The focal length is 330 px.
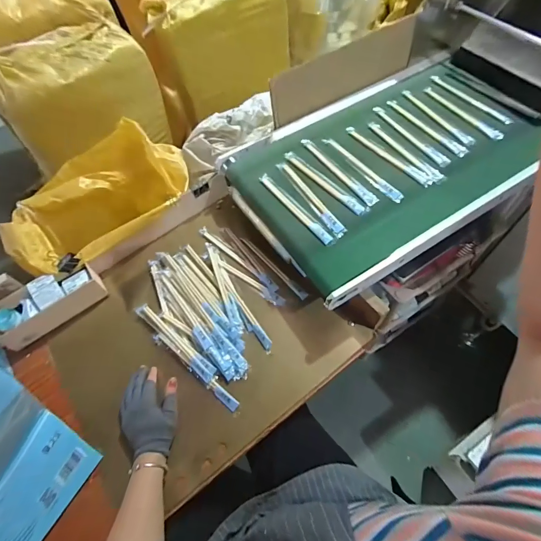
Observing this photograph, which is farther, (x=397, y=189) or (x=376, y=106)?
(x=376, y=106)

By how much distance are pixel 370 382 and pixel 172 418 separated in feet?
2.227

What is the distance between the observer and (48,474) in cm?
54.8

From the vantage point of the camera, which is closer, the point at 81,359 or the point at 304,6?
the point at 81,359

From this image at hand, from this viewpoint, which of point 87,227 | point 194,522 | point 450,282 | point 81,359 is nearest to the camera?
point 194,522

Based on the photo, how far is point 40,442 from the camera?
574 mm

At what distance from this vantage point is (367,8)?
1.379 meters

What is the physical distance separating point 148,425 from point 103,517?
0.150m

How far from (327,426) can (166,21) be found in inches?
49.36

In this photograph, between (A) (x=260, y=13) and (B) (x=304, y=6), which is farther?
(B) (x=304, y=6)

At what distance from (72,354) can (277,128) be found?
65.3 cm

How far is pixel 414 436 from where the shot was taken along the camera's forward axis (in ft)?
3.371

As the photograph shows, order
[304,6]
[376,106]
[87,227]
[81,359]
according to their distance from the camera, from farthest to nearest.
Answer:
[304,6] → [87,227] → [376,106] → [81,359]

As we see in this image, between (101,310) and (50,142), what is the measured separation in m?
0.619

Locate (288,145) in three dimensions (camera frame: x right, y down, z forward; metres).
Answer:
(0.041, -0.278, 0.741)

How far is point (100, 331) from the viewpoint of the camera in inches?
27.13

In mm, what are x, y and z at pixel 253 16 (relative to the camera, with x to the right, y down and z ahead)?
(-54, -812, 1066)

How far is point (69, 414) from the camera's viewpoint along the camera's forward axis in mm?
604

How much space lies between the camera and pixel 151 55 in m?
1.146

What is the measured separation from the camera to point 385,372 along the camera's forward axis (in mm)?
1265

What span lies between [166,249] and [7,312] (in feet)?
1.087

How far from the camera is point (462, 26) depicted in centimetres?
82.3

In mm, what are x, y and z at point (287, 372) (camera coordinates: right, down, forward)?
(34, 199, 647)
